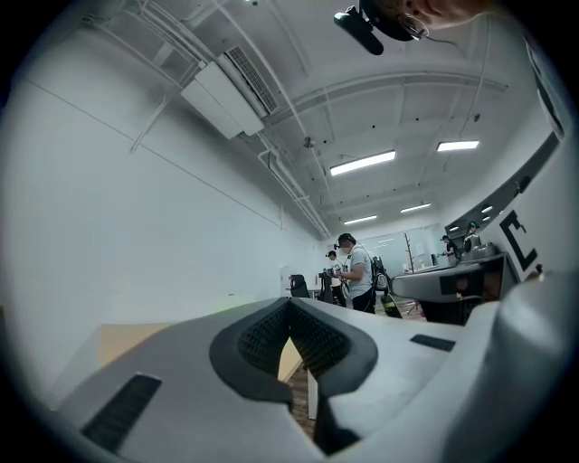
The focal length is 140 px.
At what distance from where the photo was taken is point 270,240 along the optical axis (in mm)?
2500

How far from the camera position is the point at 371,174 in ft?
12.565

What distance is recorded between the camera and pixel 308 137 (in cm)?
173.5

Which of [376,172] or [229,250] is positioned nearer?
[229,250]

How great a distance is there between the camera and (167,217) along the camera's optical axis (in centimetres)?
95.9

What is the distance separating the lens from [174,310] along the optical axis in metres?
0.832

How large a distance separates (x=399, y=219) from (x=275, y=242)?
604.9cm

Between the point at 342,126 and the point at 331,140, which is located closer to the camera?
the point at 342,126

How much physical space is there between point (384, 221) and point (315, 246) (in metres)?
3.536

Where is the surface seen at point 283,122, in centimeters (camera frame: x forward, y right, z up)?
(213.4, -10.0, 203.2)

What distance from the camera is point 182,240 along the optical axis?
41.76 inches

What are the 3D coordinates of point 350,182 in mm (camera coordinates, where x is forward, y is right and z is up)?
(4238, 2074, 1686)

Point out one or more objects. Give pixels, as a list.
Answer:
- table [118,336]

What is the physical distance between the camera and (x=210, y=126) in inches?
59.26

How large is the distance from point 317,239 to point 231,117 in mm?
5422

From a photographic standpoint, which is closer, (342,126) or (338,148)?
(342,126)

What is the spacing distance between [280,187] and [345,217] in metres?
4.045

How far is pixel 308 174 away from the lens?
3.842m
